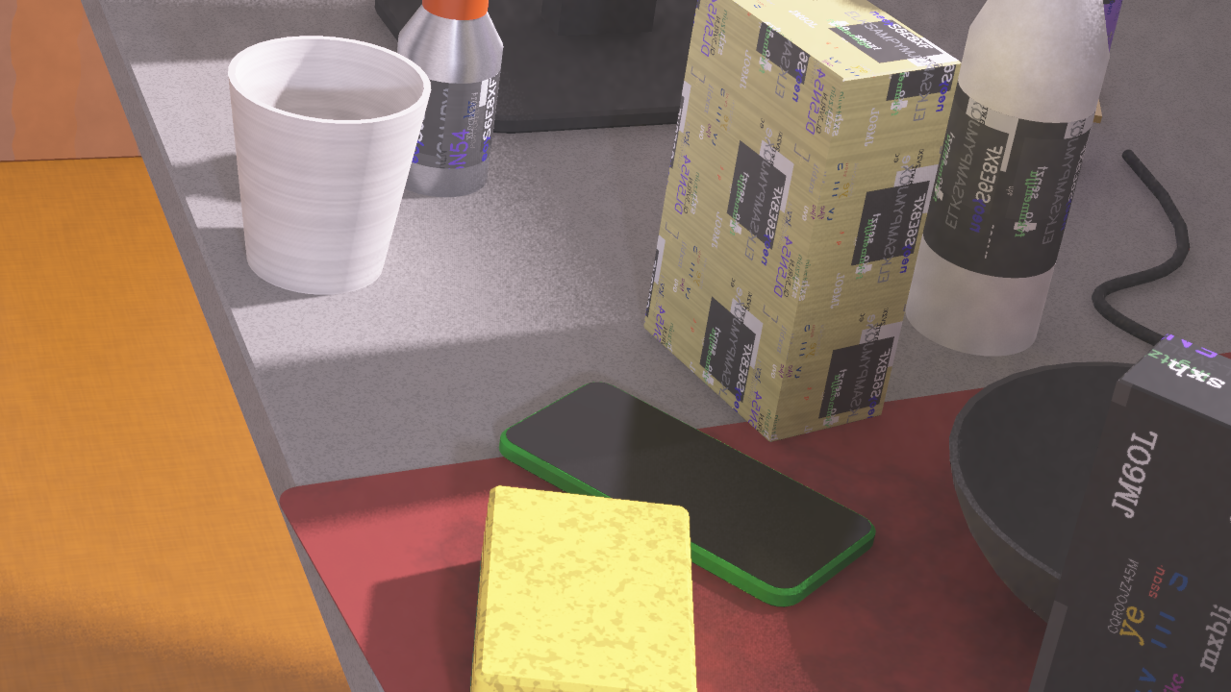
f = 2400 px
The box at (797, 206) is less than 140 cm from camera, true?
yes
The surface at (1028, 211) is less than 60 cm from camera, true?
no
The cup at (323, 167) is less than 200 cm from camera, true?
yes
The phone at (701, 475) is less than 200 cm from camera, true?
yes
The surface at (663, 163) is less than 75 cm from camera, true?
no
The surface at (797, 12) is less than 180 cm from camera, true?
yes
